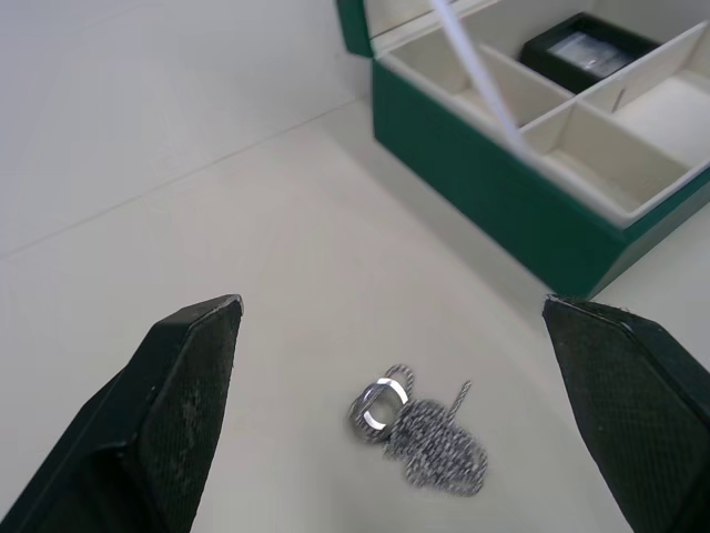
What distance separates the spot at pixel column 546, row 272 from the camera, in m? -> 0.217 m.
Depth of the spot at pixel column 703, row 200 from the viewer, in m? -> 0.219 m.
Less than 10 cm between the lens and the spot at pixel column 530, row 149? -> No.
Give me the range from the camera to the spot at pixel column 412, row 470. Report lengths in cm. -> 17.6 cm.
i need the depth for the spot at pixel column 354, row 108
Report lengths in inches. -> 12.3 in.
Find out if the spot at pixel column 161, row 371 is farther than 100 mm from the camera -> No.
